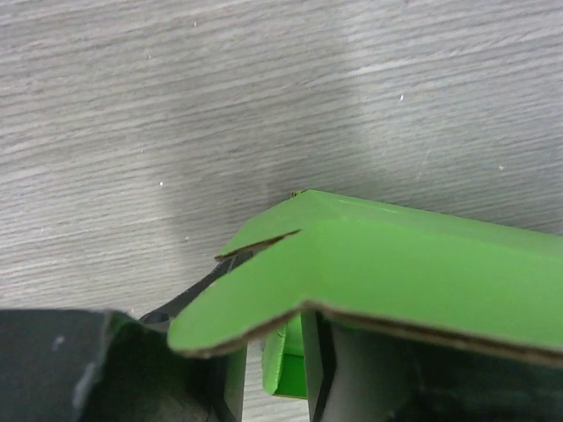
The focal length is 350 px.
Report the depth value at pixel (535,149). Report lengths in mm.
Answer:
146 mm.
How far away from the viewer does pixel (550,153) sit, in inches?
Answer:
Maybe 5.8 in.
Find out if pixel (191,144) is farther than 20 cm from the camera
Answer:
No.
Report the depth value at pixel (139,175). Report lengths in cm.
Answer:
That's 14.6 cm.
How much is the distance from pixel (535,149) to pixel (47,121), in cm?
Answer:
Roughly 20.6 cm in a straight line.
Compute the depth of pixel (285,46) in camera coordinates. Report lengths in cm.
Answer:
The camera is 13.7 cm from pixel (285,46).
